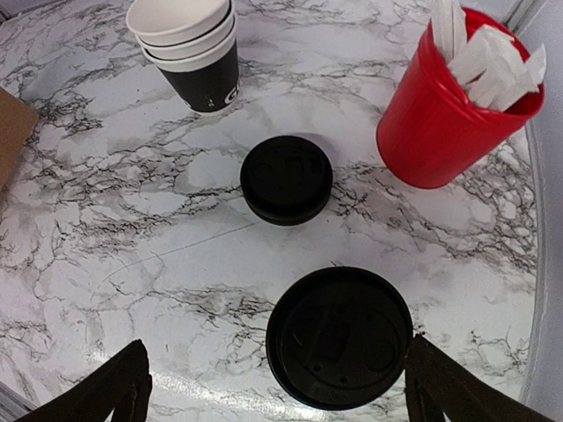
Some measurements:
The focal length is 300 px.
Horizontal side of the fingertips where the small black paper cup @ x=204, y=79 appears: left
For the black lid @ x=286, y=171 to get to the red cup @ x=433, y=132, it must be dragged across the image to the right.
the on-screen vertical direction for getting the small black paper cup @ x=204, y=79 to the black lid is down
